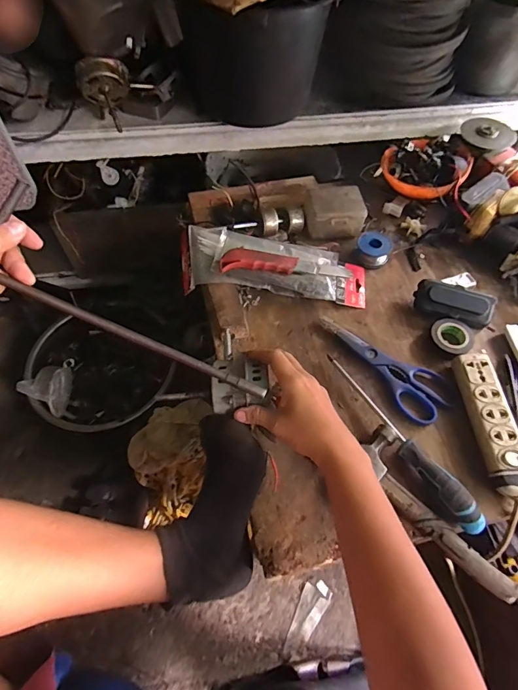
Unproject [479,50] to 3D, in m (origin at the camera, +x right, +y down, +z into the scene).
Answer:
(0.379, -0.508, 0.698)

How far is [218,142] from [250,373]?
0.492 metres

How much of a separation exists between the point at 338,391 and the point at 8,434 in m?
0.700

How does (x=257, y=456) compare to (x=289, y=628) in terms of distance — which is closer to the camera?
(x=257, y=456)

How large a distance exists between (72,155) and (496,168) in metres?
0.741

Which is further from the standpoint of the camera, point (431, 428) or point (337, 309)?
point (337, 309)

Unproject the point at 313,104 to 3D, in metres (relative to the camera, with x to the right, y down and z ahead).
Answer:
(0.098, -0.432, 0.729)

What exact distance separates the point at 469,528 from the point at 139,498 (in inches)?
21.74

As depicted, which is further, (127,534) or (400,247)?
(400,247)

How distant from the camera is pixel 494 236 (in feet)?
2.085

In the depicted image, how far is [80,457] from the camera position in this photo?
0.806m

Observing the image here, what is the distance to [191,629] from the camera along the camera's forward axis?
0.664 metres

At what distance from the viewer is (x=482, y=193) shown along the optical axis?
2.087 ft

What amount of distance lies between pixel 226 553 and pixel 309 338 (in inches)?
11.75

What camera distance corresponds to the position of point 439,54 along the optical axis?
67.9 centimetres

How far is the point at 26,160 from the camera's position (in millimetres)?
701

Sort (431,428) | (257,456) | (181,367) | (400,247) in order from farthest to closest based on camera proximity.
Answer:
(181,367), (400,247), (431,428), (257,456)

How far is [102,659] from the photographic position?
0.657 metres

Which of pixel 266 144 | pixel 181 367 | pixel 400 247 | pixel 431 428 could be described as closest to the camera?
pixel 431 428

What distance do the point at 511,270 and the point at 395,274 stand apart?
0.568ft

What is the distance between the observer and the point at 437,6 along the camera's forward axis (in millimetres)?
625

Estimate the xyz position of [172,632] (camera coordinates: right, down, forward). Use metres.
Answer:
(-0.141, 0.471, 0.664)

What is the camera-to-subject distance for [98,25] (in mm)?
589
